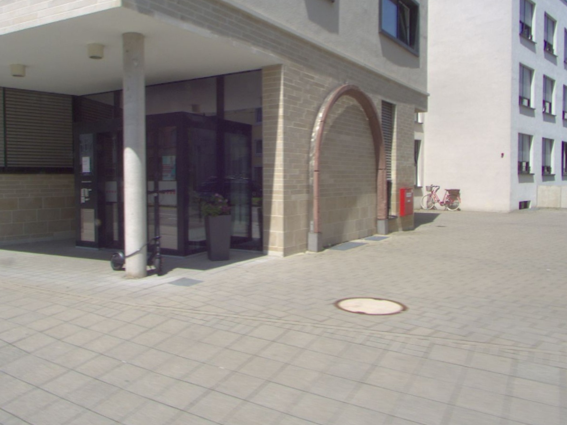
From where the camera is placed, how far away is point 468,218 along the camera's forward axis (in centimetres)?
1842

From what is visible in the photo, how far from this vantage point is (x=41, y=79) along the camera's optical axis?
29.7 ft

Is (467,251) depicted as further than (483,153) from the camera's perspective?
No

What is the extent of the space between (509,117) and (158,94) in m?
16.3

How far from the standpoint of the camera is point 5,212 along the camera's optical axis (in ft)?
31.8

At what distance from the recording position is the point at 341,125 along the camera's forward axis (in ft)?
33.4

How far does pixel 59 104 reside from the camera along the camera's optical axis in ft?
34.4

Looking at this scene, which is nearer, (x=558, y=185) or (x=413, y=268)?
(x=413, y=268)

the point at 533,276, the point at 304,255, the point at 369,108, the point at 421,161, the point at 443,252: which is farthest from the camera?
the point at 421,161

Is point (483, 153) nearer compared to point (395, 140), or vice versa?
point (395, 140)

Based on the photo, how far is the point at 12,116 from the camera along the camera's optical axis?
9718 millimetres

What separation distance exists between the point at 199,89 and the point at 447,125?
15.8 metres

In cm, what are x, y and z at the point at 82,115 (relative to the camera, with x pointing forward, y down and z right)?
(1098, -228, -495)

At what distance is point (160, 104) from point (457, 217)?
12.6 m

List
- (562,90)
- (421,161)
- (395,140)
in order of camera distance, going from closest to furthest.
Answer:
(395,140) → (421,161) → (562,90)

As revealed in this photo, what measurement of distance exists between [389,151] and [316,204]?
189 inches

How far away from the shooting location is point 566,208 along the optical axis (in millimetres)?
22549

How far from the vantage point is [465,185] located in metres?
22.4

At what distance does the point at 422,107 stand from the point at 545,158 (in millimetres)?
14113

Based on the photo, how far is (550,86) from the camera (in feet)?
83.7

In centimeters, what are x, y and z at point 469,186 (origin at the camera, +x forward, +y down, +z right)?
(2229, -115, 847)

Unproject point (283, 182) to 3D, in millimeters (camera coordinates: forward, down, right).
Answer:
(8315, -518, -15)

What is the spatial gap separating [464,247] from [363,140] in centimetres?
317
